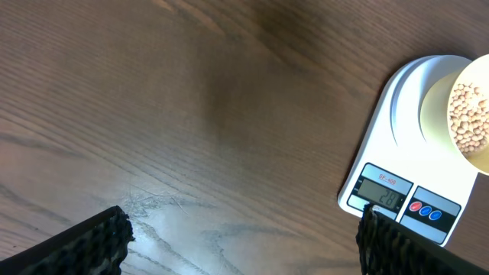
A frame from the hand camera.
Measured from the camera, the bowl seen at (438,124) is 23.9 cm away.
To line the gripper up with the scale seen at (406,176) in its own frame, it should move 18.8 cm to the right and 9.5 cm down.
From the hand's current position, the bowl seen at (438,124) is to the right.
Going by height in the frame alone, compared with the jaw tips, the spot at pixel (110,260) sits lower.
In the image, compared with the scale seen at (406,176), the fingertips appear lower.
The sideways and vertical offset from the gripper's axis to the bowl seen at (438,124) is 18.8 cm to the right and 2.2 cm down.
